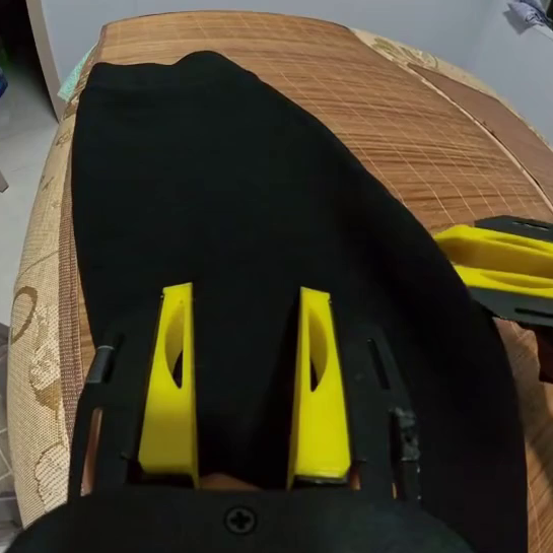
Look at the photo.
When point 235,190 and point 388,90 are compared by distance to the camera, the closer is point 235,190.
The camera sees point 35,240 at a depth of 19.4 centimetres.
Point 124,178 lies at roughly 22.2 centimetres from the camera.
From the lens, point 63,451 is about 12.0 centimetres away.
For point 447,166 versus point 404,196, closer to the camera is point 404,196.
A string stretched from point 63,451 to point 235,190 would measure 22.5 centimetres.
